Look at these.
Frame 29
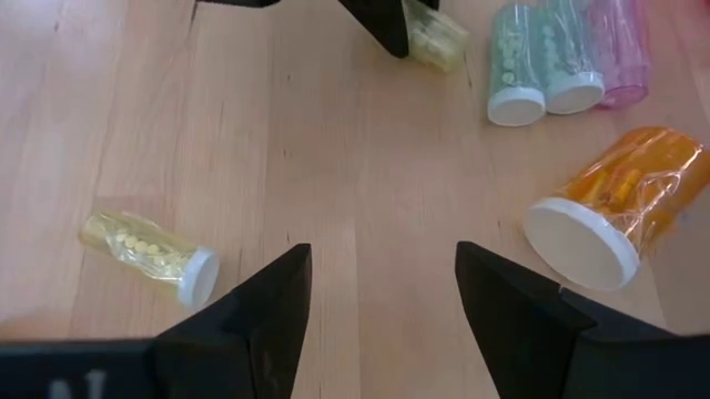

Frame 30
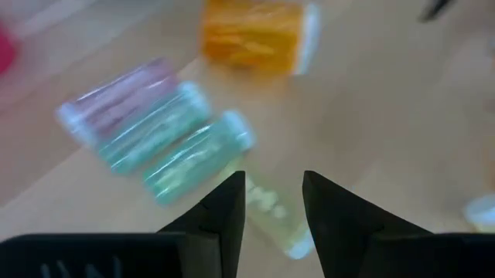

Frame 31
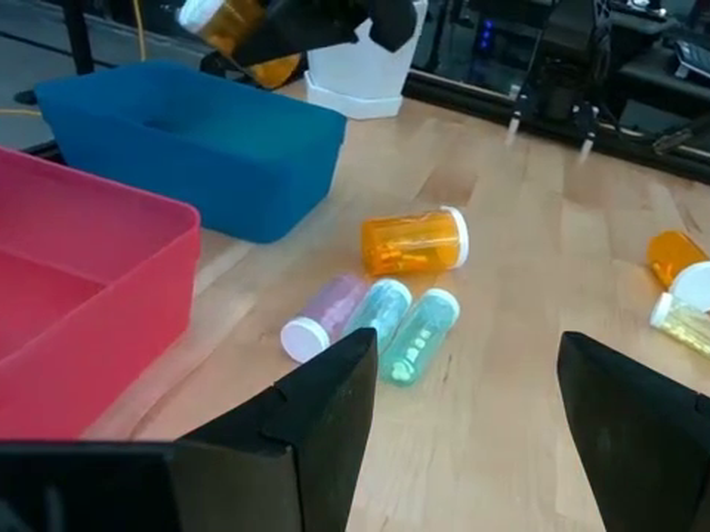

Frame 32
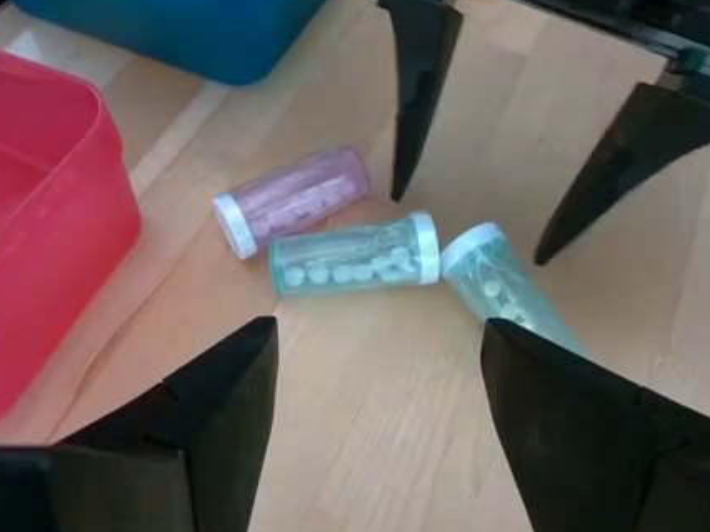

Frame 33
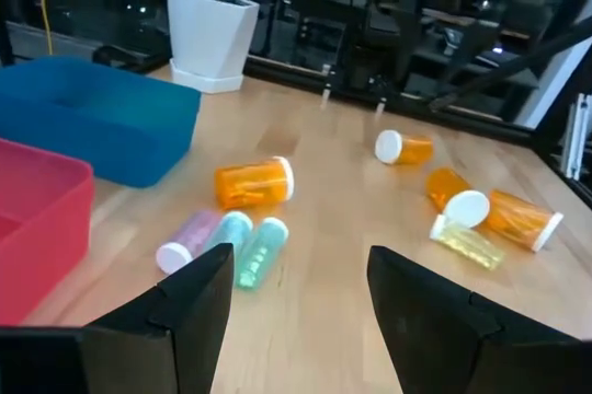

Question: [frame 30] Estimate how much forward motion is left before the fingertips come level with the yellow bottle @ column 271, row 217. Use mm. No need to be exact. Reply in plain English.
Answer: The remaining forward travel before the fingers are even with the yellow bottle @ column 271, row 217 is 36 mm.

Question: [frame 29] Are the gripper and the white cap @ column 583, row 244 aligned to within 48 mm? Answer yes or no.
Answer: No.

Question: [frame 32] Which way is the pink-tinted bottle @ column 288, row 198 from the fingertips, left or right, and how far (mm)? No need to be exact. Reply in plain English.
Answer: The arm's lateral step to align the jaws with the pink-tinted bottle @ column 288, row 198 is 27 mm left.

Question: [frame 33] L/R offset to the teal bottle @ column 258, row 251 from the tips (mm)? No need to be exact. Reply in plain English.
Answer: The left/right displacement of the teal bottle @ column 258, row 251 relative to the tool tip is 20 mm left.

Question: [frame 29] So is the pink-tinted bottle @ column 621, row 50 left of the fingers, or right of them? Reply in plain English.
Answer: Compared with the jaws, the pink-tinted bottle @ column 621, row 50 is off to the right.

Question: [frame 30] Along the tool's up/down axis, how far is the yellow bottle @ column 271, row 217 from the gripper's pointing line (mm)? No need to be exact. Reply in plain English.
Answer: In the end effector frame, the vertical misalignment between the approach axis and the yellow bottle @ column 271, row 217 is 43 mm down.

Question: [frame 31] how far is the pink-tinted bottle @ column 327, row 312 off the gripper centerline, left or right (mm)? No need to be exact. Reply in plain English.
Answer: The side-to-side move that centers the gripper on the pink-tinted bottle @ column 327, row 312 is 66 mm left.

